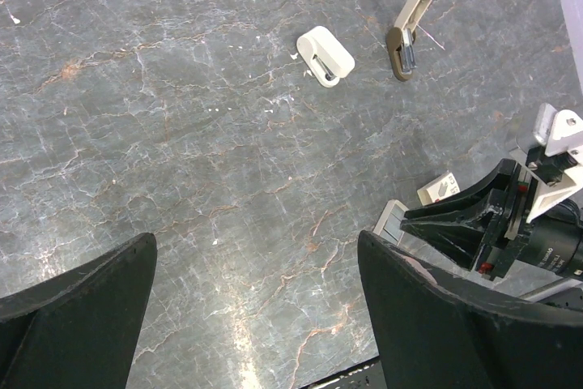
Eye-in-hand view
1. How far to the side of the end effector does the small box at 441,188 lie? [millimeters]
From here, 232 mm right.
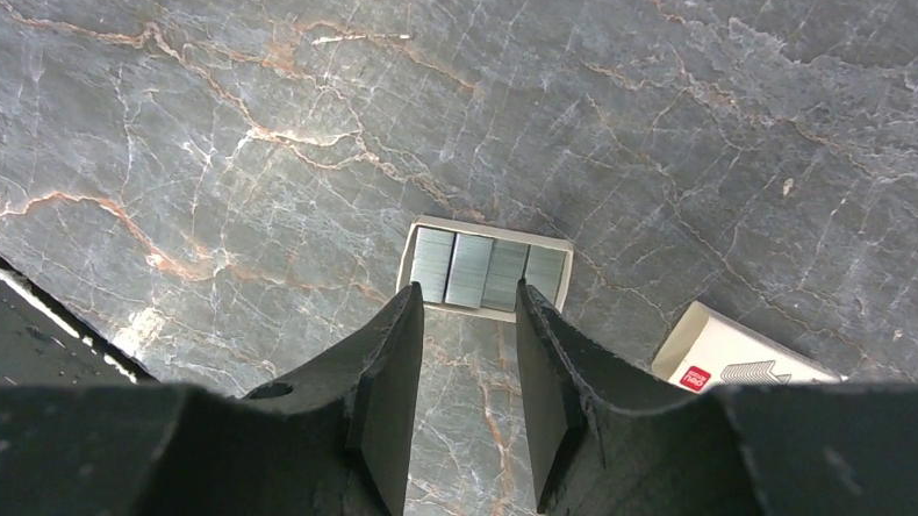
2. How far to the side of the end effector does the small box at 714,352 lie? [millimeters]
From here, 84 mm right.
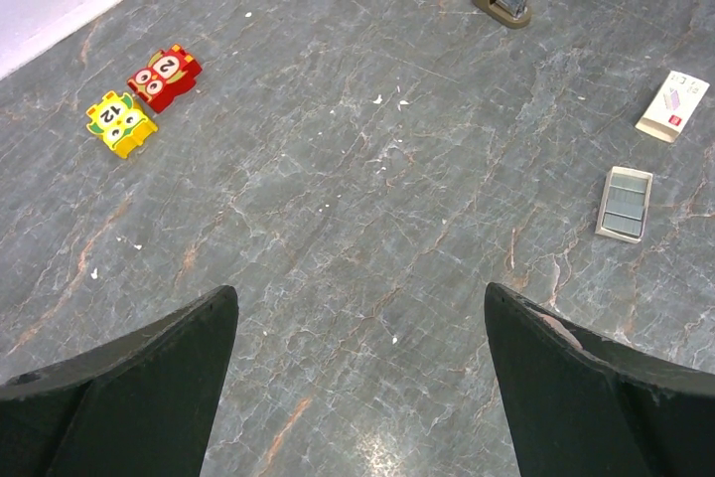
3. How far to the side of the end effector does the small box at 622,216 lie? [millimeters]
From here, 199 mm right.
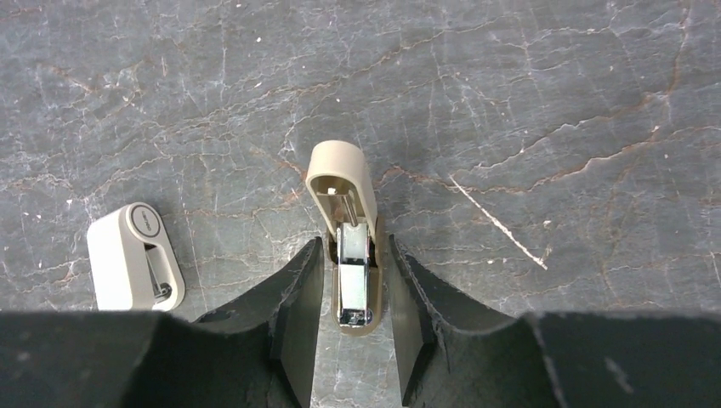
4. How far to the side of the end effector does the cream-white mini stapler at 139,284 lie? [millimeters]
From here, 115 mm left.
